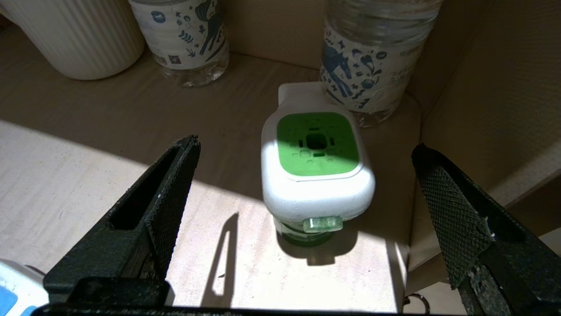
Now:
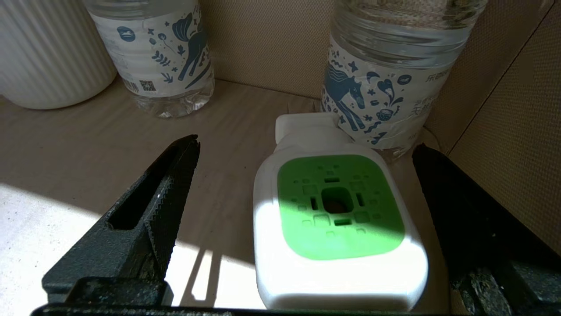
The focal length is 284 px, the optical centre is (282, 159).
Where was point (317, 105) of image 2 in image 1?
[316, 75]
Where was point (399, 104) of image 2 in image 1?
[378, 75]
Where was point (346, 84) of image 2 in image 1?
[337, 58]
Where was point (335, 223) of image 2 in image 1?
[314, 155]
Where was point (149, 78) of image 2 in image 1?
[176, 53]
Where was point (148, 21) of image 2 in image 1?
[176, 6]
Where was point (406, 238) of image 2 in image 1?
[359, 164]
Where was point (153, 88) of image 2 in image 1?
[179, 62]
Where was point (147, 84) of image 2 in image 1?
[174, 59]
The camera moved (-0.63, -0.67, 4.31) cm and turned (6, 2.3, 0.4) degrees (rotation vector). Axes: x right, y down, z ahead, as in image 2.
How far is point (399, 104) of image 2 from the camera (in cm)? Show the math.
In image 1: (378, 75)
Lens distortion: small
Without the rotation = (378, 75) rotated by (-6, -2.3, -0.4) degrees = (363, 107)
Parallax in x = 363 - 399 = -36 px
Pixels from centre = 363 - 282 = 81 px
Depth = (focal length * move right - pixels from centre * move ahead) / parallax = (284 * (-0.63) - 81 * 4.31) / (-36) = (-178.92 - 349.11) / (-36) = -528.03 / (-36) = 14.7 cm
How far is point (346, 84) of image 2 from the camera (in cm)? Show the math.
In image 1: (337, 58)
Lens distortion: small
Without the rotation = (337, 58) rotated by (-6, -2.3, -0.4) degrees = (323, 91)
Parallax in x = 323 - 346 = -23 px
Pixels from centre = 323 - 282 = 41 px
Depth = (focal length * move right - pixels from centre * move ahead) / parallax = (284 * (-0.63) - 41 * 4.31) / (-23) = (-178.92 - 176.71) / (-23) = -355.63 / (-23) = 15.5 cm
